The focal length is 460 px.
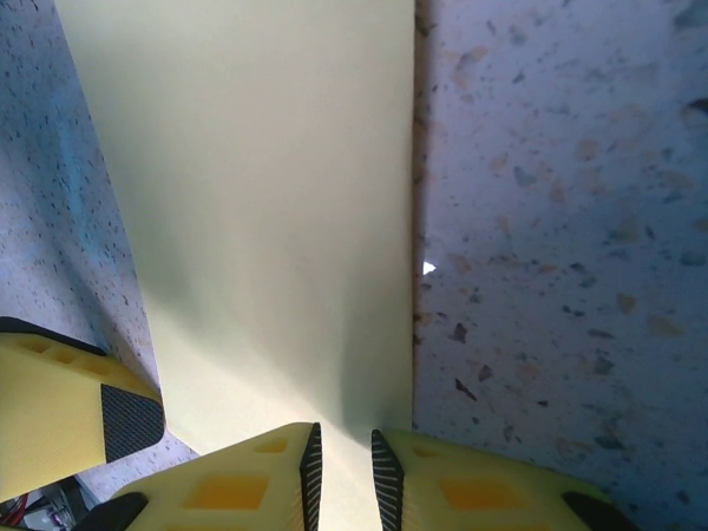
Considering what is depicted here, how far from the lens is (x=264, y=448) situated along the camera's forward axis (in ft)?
0.250

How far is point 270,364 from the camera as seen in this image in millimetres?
106

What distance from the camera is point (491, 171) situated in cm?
5.9

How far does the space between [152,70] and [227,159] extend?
0.027 m

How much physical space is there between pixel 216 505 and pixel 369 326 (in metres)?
0.037

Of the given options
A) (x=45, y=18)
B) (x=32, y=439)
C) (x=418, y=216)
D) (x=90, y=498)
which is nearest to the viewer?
(x=418, y=216)

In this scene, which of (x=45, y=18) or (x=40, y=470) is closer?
(x=45, y=18)

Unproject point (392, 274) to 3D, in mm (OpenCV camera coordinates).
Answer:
(6, 1, 74)

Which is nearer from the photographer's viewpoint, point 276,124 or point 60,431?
point 276,124

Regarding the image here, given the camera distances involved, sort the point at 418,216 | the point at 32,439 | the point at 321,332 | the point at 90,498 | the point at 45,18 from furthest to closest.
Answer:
the point at 90,498 > the point at 32,439 > the point at 45,18 > the point at 321,332 > the point at 418,216

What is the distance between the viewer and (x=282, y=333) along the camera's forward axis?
0.324 ft

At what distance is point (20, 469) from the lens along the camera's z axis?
0.493ft

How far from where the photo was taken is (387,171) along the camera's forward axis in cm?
6.8

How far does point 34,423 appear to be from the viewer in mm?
149

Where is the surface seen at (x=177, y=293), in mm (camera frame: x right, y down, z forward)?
(-48, 7, 123)

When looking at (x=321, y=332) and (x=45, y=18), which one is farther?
(x=45, y=18)

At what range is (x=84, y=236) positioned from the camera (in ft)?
0.499

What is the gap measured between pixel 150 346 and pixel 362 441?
0.088m

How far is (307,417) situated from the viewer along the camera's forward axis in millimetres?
104

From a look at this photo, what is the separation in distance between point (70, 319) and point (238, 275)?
13.6 centimetres

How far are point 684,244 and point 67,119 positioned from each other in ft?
0.484

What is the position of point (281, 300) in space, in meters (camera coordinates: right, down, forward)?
(-0.015, 0.007, 0.095)

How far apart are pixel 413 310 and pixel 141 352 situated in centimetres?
11.8
